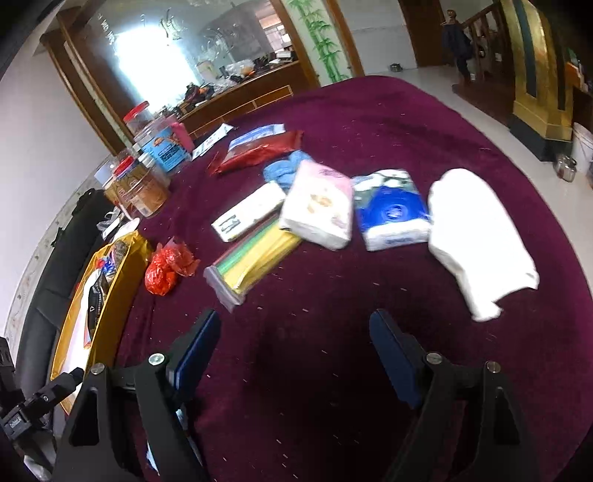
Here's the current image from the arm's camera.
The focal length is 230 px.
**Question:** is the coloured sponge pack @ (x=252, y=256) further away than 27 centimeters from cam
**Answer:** No.

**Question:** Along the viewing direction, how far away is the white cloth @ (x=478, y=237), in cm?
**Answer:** ~11.3 centimeters.

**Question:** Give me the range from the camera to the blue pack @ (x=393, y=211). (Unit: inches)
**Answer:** ~6.2 inches.

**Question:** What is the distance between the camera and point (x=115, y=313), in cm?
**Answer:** ~22.3 centimeters.

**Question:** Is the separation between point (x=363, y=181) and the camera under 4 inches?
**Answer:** No.

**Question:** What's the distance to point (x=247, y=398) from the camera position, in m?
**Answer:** ~0.134 meters.

